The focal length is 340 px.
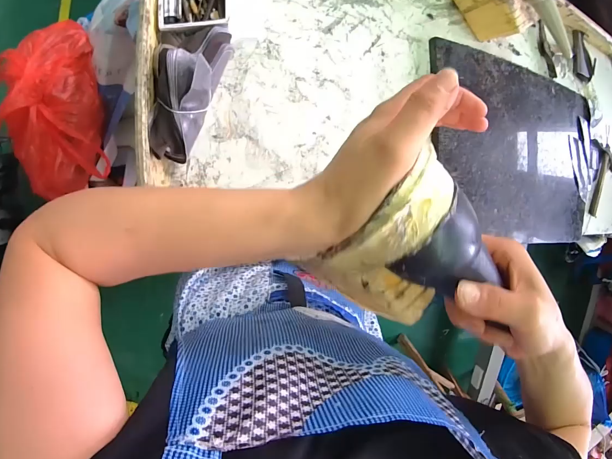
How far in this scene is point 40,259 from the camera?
0.17 meters

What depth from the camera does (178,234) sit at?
19.1 centimetres

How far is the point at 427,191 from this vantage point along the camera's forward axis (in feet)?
0.56

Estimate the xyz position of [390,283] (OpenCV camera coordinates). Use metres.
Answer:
(0.064, 0.040, 0.249)

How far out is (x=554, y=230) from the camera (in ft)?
2.00

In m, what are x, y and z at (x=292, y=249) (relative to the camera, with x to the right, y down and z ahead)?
(-0.008, 0.011, 0.196)

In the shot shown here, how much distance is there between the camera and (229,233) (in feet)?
0.63

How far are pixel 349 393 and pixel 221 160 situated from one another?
368 millimetres

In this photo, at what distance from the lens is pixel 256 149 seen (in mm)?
475

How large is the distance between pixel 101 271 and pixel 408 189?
0.618 ft

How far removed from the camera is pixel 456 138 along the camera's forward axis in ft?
1.69

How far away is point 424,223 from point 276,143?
343 millimetres

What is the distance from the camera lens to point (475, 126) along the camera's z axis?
0.22 m

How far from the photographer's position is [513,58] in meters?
0.52

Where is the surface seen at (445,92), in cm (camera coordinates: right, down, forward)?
(7.5, -7.2, 16.0)
